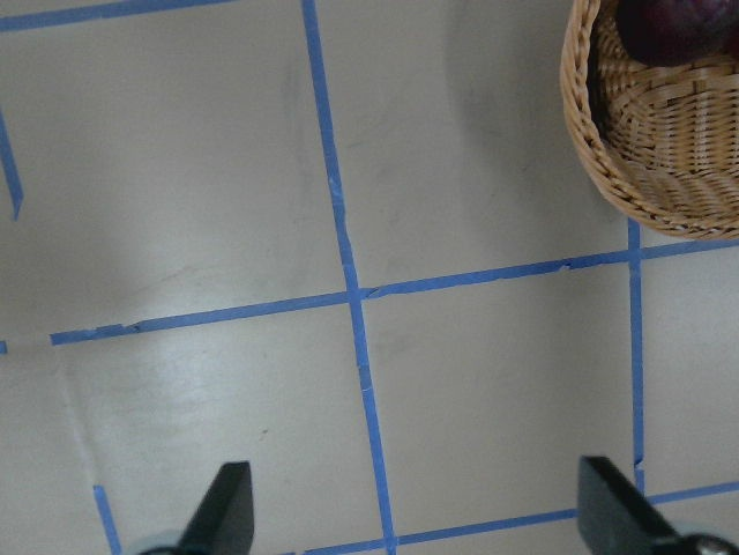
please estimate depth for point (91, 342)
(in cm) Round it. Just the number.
45
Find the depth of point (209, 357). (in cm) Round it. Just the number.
46
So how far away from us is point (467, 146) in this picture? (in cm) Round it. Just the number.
43
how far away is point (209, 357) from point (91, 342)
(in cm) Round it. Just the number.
10
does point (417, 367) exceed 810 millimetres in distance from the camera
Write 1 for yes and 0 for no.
0
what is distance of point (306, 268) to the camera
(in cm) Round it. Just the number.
45
